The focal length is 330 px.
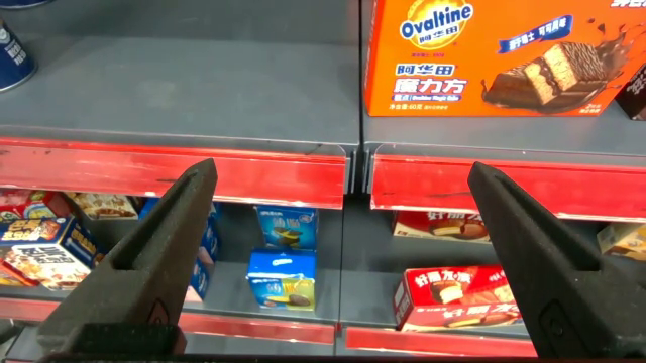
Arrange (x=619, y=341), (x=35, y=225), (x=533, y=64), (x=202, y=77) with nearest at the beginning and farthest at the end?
(x=619, y=341), (x=533, y=64), (x=202, y=77), (x=35, y=225)

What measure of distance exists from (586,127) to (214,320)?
0.575 m

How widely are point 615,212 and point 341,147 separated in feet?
0.643

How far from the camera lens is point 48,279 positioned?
0.564 m

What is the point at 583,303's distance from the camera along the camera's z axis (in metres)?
0.070

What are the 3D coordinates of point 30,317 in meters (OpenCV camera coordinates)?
(-0.534, 0.250, 0.603)

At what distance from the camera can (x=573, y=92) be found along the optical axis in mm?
227

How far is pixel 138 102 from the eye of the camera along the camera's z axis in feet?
0.880

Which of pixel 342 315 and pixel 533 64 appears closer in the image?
pixel 533 64

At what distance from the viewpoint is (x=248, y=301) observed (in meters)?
0.569

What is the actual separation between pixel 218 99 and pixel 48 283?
0.555m

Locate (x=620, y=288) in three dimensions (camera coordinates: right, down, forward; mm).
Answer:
(65, 24, 72)

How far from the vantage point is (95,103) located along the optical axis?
268 millimetres

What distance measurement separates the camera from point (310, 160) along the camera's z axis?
23.1 centimetres

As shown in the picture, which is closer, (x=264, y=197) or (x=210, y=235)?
(x=264, y=197)

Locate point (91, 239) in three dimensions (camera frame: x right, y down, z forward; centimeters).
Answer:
(-38.3, 9.7, 54.6)

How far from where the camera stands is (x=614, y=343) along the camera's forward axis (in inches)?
2.49

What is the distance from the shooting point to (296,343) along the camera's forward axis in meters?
0.581

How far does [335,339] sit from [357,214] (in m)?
0.239

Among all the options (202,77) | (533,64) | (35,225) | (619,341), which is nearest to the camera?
(619,341)

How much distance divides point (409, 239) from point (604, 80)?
463mm

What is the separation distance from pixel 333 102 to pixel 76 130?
0.196m

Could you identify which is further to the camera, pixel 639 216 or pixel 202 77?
pixel 202 77
